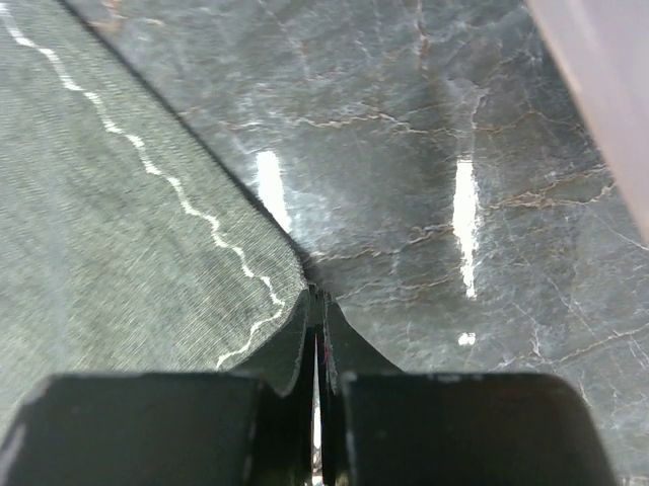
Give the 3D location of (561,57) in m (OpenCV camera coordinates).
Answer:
(0.071, -0.056, 0.117)

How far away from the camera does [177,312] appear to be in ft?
0.599

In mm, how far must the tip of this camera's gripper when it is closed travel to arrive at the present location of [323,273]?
13

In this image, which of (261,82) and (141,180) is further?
(141,180)

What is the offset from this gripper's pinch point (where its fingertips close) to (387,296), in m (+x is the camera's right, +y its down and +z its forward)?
(0.028, 0.000, 0.007)

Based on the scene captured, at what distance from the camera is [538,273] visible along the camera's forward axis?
14.0cm

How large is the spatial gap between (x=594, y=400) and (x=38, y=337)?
0.263 m

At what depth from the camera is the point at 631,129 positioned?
0.391 ft

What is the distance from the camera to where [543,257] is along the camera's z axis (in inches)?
5.44

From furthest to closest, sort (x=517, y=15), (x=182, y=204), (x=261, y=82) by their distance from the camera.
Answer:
(x=182, y=204)
(x=261, y=82)
(x=517, y=15)

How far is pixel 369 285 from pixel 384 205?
0.033 m

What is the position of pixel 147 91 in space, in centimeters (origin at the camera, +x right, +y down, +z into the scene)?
(-6.6, -5.7, 14.8)

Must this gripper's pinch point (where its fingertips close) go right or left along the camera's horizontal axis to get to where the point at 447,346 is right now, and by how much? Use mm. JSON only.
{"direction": "right", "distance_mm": 52}

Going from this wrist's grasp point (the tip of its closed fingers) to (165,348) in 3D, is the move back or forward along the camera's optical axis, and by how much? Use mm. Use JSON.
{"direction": "forward", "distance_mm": 43}

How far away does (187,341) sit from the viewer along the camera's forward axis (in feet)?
0.616

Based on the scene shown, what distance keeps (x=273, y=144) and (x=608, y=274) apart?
0.126m

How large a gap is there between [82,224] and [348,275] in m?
0.121

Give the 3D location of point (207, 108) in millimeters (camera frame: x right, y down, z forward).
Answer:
(-42, -50, 145)

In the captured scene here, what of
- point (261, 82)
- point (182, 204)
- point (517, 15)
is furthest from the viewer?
point (182, 204)

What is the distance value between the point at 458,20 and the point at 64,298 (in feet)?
0.682

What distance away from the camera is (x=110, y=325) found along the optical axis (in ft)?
0.638

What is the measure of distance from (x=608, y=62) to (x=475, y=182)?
0.050m

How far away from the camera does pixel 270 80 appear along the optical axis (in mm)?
137

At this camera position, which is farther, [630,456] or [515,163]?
[630,456]

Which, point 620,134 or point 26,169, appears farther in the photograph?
point 26,169

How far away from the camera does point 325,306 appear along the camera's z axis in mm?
125

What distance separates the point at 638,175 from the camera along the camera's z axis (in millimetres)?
124
